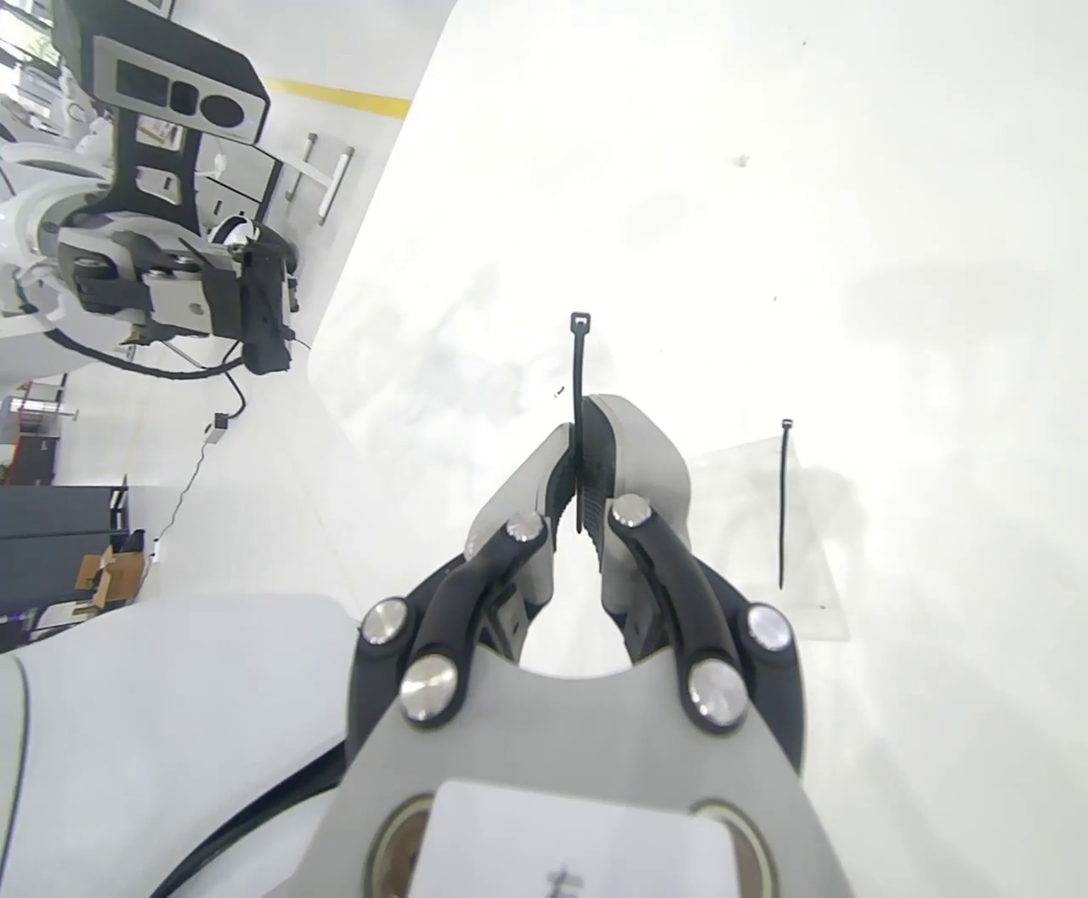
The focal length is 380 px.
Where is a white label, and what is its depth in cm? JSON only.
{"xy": [493, 840], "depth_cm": 4.5}
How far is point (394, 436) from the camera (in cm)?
43.1
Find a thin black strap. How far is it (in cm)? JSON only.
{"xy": [787, 422], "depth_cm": 21.8}
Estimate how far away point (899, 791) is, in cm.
17.2
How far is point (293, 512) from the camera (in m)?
2.02
